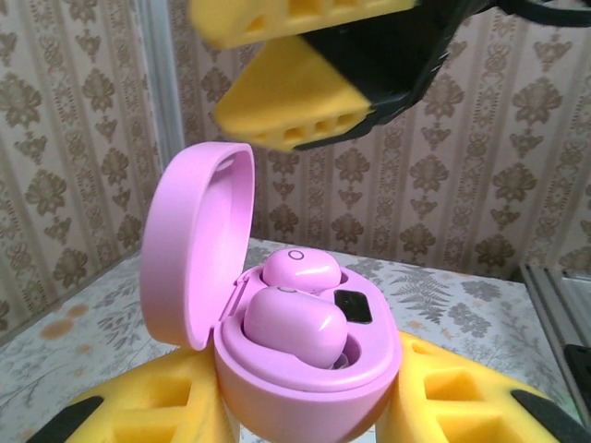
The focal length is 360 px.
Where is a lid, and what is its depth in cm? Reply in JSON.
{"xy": [201, 188], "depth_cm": 5.8}
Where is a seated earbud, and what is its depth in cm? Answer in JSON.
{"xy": [288, 320], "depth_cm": 6.7}
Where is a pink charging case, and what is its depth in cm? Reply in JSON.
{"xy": [220, 188], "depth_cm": 9.3}
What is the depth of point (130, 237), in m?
0.737
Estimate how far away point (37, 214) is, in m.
0.540
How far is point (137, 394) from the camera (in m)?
0.070
